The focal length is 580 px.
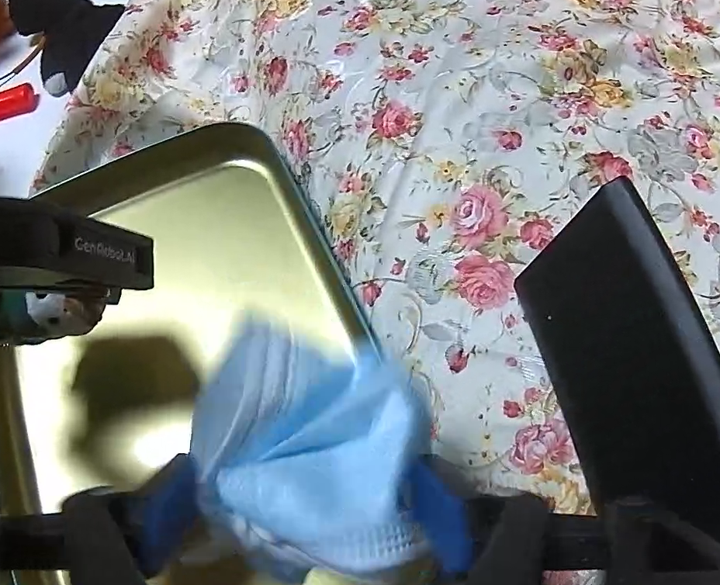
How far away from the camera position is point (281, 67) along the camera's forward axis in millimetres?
341

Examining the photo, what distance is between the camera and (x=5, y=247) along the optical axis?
0.410ft

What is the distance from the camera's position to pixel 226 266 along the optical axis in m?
0.32

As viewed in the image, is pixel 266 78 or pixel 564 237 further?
pixel 266 78

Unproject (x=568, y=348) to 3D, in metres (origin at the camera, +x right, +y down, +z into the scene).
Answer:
(0.076, 0.020, 0.202)

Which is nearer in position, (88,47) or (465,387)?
(465,387)

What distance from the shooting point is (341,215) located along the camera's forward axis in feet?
0.97

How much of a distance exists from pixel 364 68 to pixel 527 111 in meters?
0.09

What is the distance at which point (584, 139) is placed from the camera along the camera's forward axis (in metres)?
0.26

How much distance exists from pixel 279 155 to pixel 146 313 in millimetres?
118

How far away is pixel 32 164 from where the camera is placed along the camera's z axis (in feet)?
1.27

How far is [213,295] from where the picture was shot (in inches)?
12.21

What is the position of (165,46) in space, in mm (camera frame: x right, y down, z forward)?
(-139, -184, 382)

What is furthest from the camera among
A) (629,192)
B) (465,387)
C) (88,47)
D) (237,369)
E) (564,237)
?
(88,47)

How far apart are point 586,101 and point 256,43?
215mm

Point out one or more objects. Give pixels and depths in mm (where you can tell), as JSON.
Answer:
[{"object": "black lid", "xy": [642, 358], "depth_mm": 169}, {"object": "crumpled blue face mask", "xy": [309, 458]}]

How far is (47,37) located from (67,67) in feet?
0.23

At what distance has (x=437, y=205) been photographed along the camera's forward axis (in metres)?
0.26
